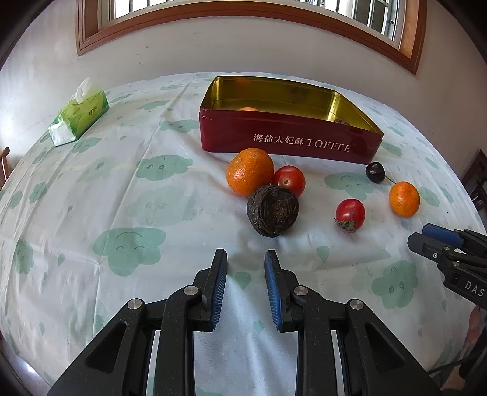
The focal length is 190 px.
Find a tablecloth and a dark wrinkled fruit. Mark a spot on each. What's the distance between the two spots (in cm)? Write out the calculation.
Tablecloth: pixel (122, 195), depth ≈ 16.0 cm
Dark wrinkled fruit: pixel (272, 209), depth ≈ 12.9 cm
Gap in the image plane ≈ 14.3 cm
Depth gap = 16.0 − 12.9 = 3.1 cm
Distance = √(gap in the image plane² + depth gap²) = √(14.3² + 3.1²) = 14.6 cm
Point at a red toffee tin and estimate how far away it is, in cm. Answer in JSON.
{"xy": [289, 141], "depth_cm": 19.6}
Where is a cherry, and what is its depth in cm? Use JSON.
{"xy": [375, 172], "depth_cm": 18.6}
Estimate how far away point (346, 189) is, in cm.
18.3
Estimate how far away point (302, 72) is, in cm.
56.2
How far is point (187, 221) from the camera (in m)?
0.15
